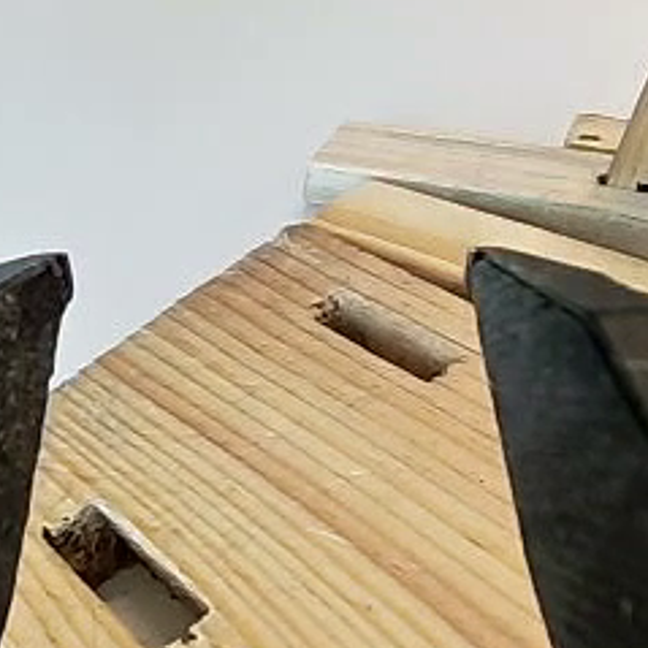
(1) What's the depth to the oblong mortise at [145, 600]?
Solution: That's 16.4 cm.
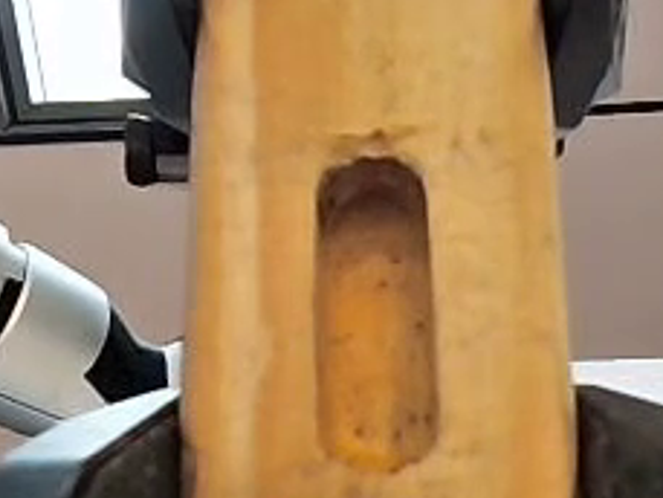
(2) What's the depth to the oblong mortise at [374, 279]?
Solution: That's 9.4 cm.
